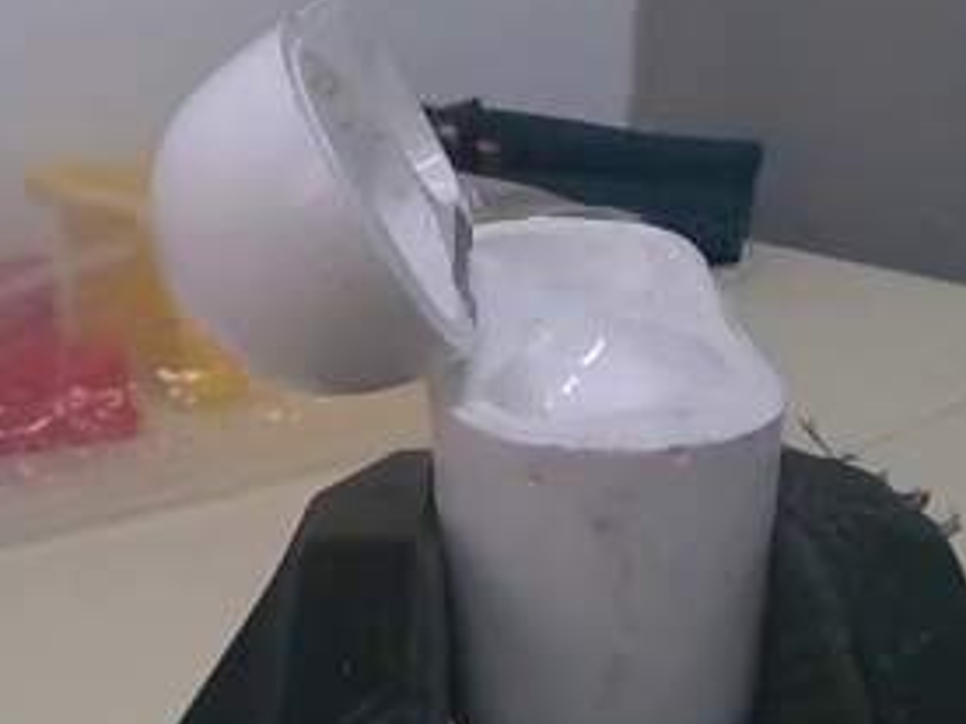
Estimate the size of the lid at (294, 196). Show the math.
Real size ≈ 2.0 cm
Opposite edges: (221, 70), (402, 382)
Size in pixels = √((402 - 221)² + (382 - 70)²) = 361 px
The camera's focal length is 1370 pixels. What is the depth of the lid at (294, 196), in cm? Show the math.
Depth = focal length · real size / size in pixels = 1370 · 2.0 / 361 = 7.6 cm
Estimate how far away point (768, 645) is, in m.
0.081
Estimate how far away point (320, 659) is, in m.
0.069
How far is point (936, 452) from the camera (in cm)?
50.6
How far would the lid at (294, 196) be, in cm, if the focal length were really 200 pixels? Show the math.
Depth = focal length · real size / size in pixels = 200 · 2.0 / 361 = 1.1 cm
